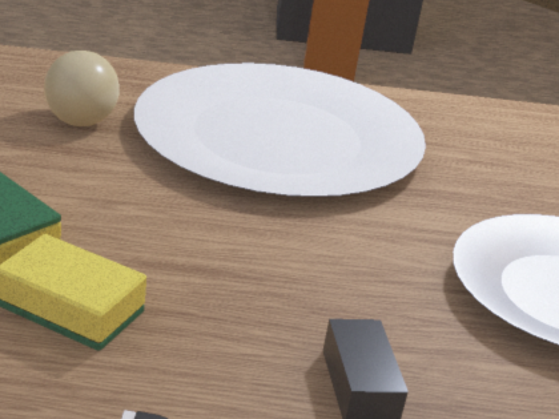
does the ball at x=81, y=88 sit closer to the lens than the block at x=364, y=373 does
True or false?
false
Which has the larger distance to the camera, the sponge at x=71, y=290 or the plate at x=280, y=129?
plate
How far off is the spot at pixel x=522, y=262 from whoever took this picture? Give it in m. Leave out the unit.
0.800
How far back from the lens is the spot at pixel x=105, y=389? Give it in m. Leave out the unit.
0.615
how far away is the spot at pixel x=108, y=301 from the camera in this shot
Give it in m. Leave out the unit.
0.641
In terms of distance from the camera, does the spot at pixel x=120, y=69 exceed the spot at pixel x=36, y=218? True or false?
true
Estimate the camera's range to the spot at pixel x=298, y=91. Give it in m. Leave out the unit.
1.015
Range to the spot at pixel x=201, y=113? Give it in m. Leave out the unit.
0.955
